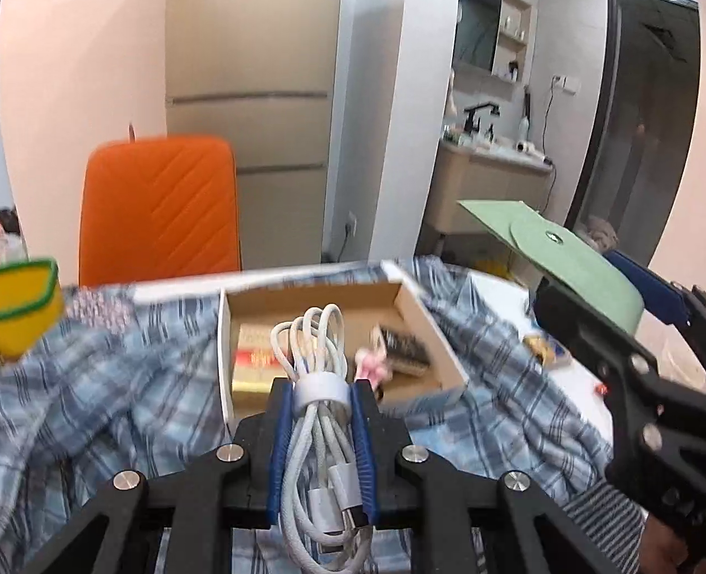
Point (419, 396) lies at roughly 307 millimetres from the camera.
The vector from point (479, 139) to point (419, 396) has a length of 1760 millimetres.
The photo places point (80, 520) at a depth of 39 millimetres.
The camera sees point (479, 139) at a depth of 1670 millimetres.
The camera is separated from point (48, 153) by 977 millimetres.
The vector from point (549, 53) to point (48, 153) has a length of 2739 millimetres.
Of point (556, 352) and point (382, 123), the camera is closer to point (556, 352).
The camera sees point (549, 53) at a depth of 1462 millimetres.
